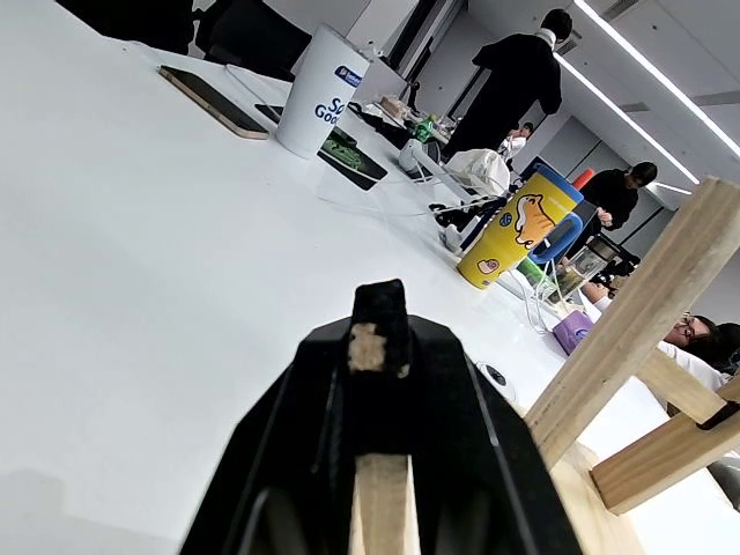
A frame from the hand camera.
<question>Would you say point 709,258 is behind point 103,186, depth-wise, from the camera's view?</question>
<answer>No</answer>
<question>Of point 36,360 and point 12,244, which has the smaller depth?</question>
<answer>Point 36,360</answer>
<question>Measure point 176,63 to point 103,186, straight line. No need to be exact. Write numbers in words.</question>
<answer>Forty-one centimetres</answer>
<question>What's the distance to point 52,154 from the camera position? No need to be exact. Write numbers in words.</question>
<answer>Twenty-four centimetres</answer>
